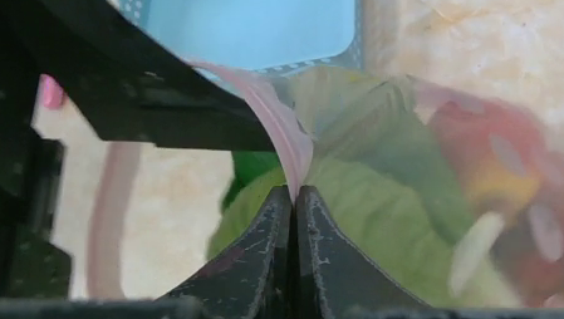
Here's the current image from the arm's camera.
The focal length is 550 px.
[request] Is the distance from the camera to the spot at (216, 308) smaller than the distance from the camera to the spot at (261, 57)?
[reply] Yes.
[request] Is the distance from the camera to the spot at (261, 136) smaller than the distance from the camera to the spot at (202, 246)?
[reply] Yes.
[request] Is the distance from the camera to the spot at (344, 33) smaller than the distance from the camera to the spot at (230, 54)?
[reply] Yes.
